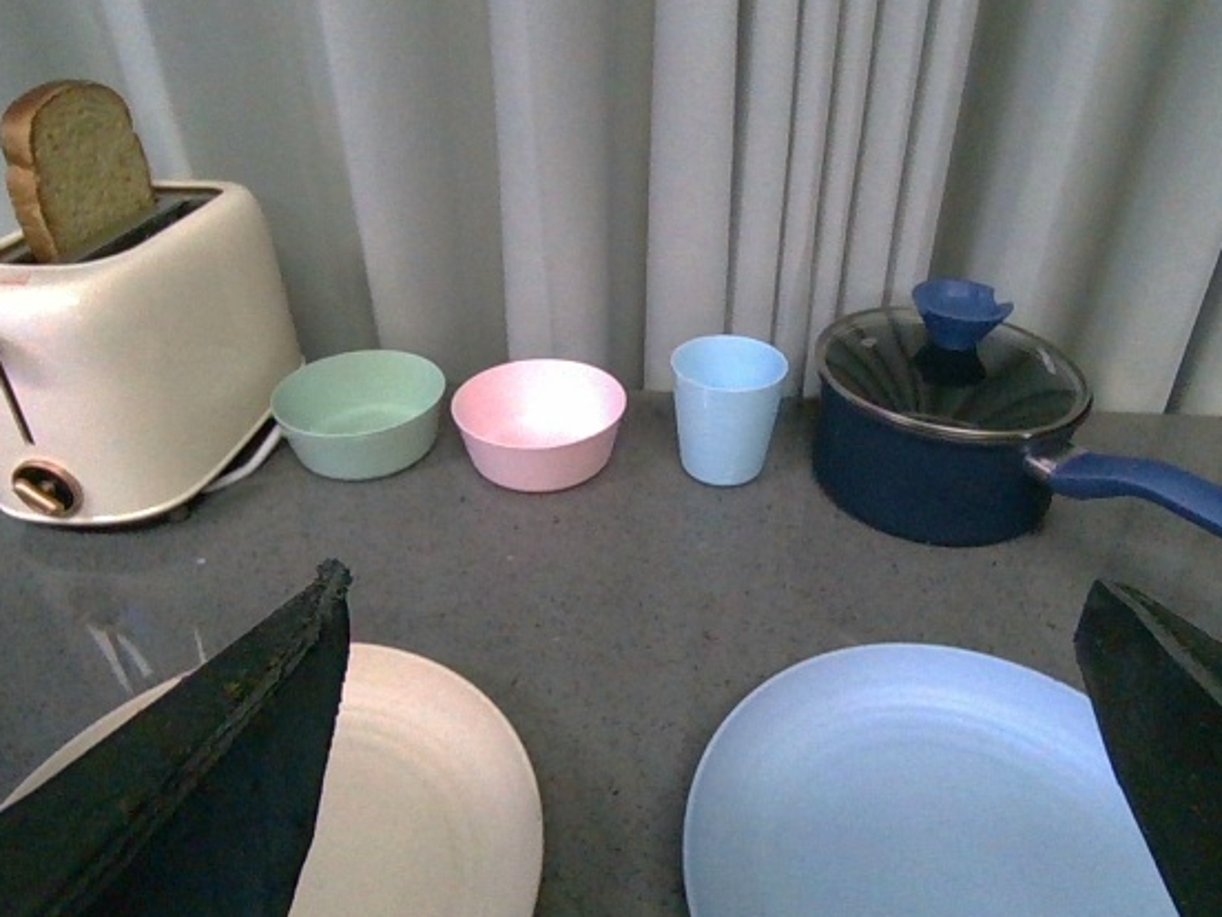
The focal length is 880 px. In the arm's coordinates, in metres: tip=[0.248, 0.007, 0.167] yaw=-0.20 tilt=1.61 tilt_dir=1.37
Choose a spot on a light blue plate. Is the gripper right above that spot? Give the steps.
Light blue plate: at (919, 796)
Spot straight below the gripper: below the picture
Gap right in the picture: about 0.109 m
Gap up in the picture: about 0.182 m
Picture right, in the arm's axes = (cos(yaw), sin(yaw)) = (cos(-0.20), sin(-0.20)) = (0.980, -0.199)
Picture up, in the arm's axes = (-sin(yaw), cos(yaw)) = (0.199, 0.980)
Move = gap right * picture right + gap up * picture up = 0.109 * (0.980, -0.199) + 0.182 * (0.199, 0.980) = (0.143, 0.157) m
Goal = tip + move = (0.248, 0.007) + (0.143, 0.157) = (0.391, 0.164) m
Distance to move = sqrt(0.143^2 + 0.157^2) = 0.212 m
Lined up (within 0.02 m)? 0.212 >= 0.02, so no
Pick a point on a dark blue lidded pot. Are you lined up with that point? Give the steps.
Dark blue lidded pot: at (948, 419)
Spot straight below the gripper: below the picture
Gap right in the picture: about 0.164 m
Gap up in the picture: about 0.363 m
Picture right, in the arm's axes = (cos(yaw), sin(yaw)) = (cos(-0.20), sin(-0.20)) = (0.980, -0.199)
Picture up, in the arm's axes = (-sin(yaw), cos(yaw)) = (0.199, 0.980)
Move = gap right * picture right + gap up * picture up = 0.164 * (0.980, -0.199) + 0.363 * (0.199, 0.980) = (0.233, 0.323) m
Goal = tip + move = (0.248, 0.007) + (0.233, 0.323) = (0.481, 0.330) m
Distance to move = sqrt(0.233^2 + 0.323^2) = 0.398 m
Lined up (within 0.02 m)? 0.398 >= 0.02, so no
